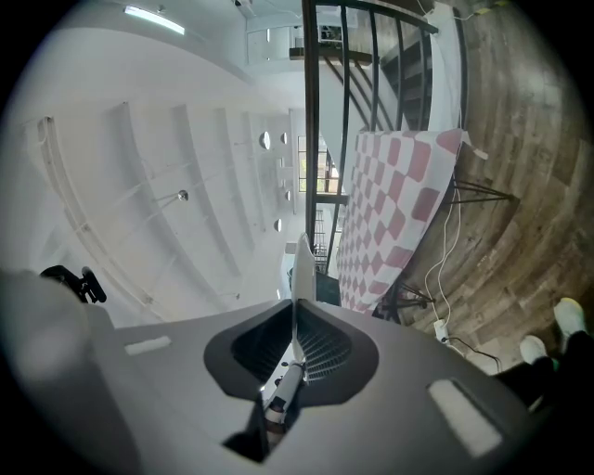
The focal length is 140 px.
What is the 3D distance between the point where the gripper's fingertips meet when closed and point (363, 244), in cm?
63.9

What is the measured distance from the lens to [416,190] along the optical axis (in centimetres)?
27.8

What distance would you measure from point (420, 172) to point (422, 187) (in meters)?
0.038

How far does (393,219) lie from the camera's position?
391mm

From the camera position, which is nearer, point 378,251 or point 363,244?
point 378,251

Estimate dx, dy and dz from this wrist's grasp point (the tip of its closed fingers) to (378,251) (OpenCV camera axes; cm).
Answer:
(31.1, 1.1, 38.9)

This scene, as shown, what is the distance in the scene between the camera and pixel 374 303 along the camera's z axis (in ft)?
1.982

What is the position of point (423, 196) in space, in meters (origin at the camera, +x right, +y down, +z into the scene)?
(0.298, -0.093, 0.265)

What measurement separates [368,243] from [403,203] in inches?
11.45

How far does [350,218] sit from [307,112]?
2.373ft

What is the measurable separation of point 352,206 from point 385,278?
0.515m

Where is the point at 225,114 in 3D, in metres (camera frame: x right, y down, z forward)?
(-2.263, -3.756, 3.287)

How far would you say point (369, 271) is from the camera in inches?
21.94

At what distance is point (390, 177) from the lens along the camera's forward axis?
400mm

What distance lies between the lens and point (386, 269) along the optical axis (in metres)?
0.440

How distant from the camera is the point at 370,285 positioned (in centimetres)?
53.5

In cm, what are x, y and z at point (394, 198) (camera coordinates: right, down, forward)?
(29.7, -11.5, 37.9)

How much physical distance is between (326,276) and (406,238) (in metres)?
1.114

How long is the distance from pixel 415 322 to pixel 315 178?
5.224 feet

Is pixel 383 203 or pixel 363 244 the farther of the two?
pixel 363 244

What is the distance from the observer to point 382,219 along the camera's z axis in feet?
1.525

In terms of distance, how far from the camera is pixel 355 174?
75.5 centimetres
